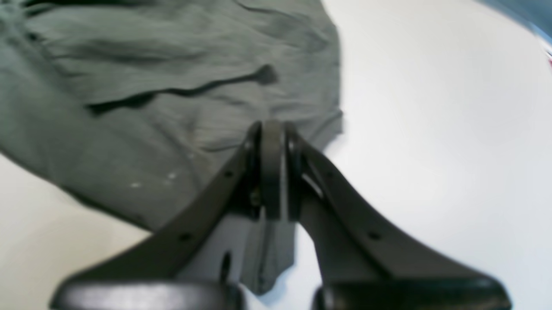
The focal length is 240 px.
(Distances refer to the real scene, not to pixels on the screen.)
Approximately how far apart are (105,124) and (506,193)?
1.409ft

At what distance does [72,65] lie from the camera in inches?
8.62

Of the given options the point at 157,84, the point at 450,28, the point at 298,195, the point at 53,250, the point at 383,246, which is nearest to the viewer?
the point at 383,246

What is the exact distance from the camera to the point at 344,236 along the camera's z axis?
0.201 ft

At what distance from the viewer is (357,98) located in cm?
27.8

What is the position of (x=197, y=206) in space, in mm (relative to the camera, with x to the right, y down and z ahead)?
(-23, 15, 68)

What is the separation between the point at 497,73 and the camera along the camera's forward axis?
362 millimetres

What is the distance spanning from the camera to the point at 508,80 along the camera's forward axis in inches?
14.24

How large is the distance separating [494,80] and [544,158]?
129mm

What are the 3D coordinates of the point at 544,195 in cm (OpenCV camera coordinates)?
(32.9, 5.0, 28.4)

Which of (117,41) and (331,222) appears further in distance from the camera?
(117,41)

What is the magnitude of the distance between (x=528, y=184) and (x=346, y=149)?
0.240 metres

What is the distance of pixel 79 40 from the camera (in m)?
0.229

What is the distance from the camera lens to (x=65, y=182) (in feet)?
0.592

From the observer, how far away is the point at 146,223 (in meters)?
0.181

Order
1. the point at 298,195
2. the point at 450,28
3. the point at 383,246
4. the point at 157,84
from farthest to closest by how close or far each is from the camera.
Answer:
the point at 450,28 → the point at 157,84 → the point at 298,195 → the point at 383,246

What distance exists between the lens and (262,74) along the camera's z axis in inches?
10.29

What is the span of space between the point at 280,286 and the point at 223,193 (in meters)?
0.142

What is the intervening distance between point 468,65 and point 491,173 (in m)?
0.176

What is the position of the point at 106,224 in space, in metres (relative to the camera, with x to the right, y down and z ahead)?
(-0.129, 0.053, 0.179)

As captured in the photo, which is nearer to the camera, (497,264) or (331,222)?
(331,222)

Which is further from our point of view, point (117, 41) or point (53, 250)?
point (117, 41)

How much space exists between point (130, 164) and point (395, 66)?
1.076 feet
